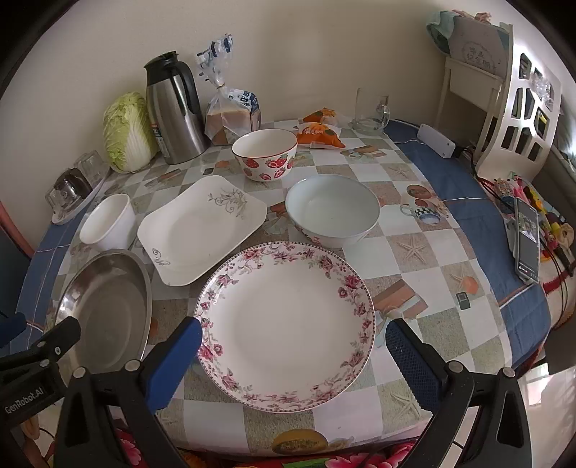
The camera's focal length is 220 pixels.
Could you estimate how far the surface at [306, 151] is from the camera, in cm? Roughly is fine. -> Approx. 43 cm.
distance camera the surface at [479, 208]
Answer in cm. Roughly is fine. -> Approx. 32 cm.
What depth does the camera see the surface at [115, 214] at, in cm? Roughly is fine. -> Approx. 32 cm.
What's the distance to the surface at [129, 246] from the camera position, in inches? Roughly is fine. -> Approx. 12 in.
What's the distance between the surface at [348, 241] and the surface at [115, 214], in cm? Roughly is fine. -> Approx. 41 cm.
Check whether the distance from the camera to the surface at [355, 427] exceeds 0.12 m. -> Yes.
